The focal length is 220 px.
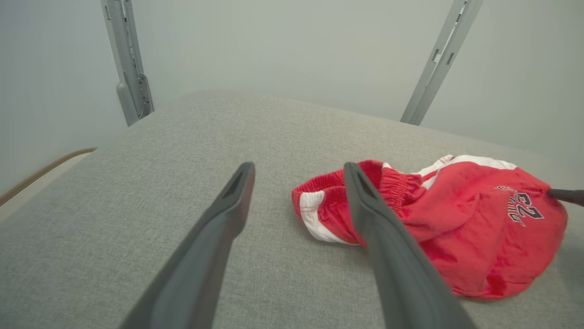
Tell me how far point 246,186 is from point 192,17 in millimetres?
821

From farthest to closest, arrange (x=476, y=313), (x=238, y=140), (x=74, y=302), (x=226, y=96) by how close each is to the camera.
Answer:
1. (x=226, y=96)
2. (x=238, y=140)
3. (x=476, y=313)
4. (x=74, y=302)

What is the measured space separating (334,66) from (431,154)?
470 millimetres

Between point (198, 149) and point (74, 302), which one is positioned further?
point (198, 149)

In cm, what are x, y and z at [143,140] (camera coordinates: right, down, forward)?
(-20.9, -2.3, 30.9)

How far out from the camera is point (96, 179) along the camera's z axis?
24.2cm

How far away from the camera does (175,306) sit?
0.172ft

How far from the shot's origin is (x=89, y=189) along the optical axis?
229 millimetres

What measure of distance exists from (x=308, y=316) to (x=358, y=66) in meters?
0.717

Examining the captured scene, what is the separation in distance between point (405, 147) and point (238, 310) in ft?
1.116

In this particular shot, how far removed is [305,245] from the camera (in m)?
0.210

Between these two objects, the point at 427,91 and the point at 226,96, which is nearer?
the point at 226,96

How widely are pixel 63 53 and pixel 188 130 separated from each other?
0.460 m

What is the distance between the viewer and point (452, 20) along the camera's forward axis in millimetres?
613

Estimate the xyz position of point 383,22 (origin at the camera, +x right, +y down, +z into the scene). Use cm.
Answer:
(26.9, -39.6, 64.1)

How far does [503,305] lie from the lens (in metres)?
0.189

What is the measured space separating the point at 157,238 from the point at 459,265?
0.258 m

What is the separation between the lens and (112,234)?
194mm

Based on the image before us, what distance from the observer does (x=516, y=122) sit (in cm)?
73.3

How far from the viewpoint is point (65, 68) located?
50.5 centimetres

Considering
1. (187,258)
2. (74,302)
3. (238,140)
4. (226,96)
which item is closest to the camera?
(187,258)

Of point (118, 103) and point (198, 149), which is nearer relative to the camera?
point (198, 149)

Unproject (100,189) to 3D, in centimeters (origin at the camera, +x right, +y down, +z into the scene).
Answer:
(-20.5, 3.5, 23.1)
